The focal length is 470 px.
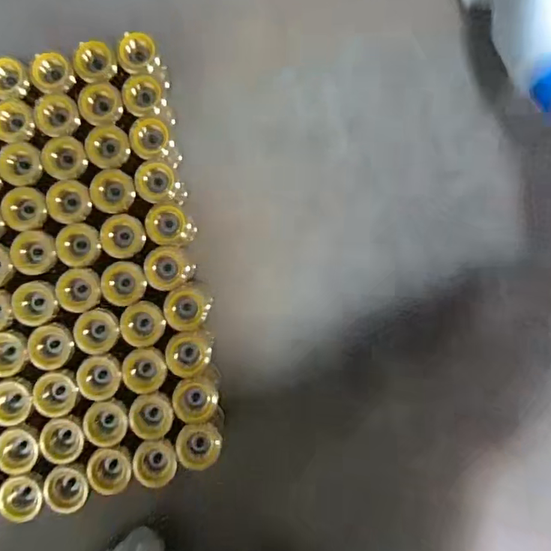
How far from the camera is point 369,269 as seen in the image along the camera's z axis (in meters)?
0.406

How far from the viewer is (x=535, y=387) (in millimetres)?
429

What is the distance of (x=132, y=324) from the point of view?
33.5 cm

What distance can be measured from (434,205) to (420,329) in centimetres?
10.5

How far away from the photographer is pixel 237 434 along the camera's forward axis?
15.63 inches

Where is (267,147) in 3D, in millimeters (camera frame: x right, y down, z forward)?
(-7, -107, 376)

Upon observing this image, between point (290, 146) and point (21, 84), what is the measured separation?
210mm

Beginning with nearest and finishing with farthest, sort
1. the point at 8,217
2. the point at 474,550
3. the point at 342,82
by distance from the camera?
the point at 8,217 → the point at 342,82 → the point at 474,550

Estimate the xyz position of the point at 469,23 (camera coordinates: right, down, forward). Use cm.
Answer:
(16.3, -21.6, 39.1)

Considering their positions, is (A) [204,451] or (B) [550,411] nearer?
(A) [204,451]

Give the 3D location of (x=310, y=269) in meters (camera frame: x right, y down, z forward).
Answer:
(0.027, -0.007, 0.398)

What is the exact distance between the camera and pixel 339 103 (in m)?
0.377

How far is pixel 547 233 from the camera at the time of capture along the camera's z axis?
0.406 metres

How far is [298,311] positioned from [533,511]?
0.254m

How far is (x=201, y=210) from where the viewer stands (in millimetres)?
386

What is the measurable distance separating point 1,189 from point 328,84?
26.5cm

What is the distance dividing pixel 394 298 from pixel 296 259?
8.9cm

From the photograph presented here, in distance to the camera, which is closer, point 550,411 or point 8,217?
point 8,217

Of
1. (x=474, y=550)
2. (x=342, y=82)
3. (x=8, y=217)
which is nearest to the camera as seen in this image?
(x=8, y=217)

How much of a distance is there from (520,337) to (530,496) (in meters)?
0.132

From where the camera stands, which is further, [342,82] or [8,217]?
[342,82]

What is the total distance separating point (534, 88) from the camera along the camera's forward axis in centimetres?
35.1

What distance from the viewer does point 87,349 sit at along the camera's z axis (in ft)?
1.092
